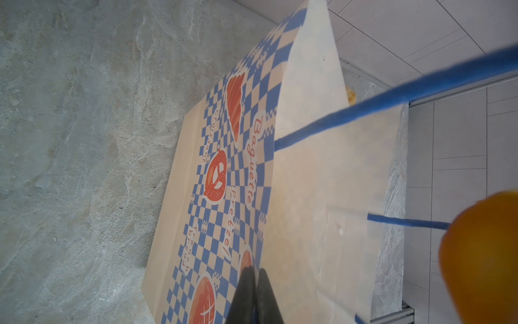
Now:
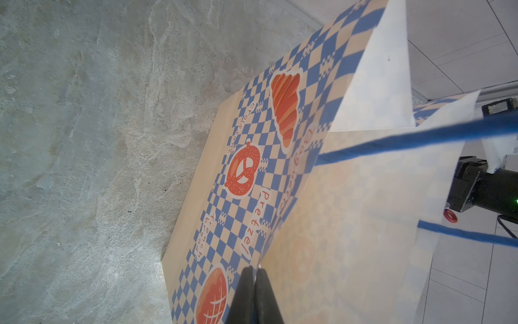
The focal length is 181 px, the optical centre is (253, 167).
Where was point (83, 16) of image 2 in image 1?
[79, 38]
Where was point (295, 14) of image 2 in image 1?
[269, 27]
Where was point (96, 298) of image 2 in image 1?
[90, 292]
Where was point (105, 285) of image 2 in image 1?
[99, 279]
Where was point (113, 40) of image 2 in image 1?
[105, 56]
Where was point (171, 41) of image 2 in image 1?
[157, 55]
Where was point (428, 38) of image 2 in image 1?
[394, 39]
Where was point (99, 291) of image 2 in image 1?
[92, 285]
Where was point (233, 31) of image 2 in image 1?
[212, 44]
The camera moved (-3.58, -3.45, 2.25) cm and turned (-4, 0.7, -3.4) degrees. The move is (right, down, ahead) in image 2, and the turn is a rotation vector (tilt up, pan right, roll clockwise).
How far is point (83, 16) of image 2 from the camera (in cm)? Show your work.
Match in image 1: (79, 38)
Lens distortion: small, but non-square pixels can throw off triangulation
Depth ~ 23.8 cm
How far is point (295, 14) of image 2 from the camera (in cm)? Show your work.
Match in image 1: (269, 27)
Lens distortion: small, but non-square pixels can throw off triangulation
Depth ~ 37.3 cm
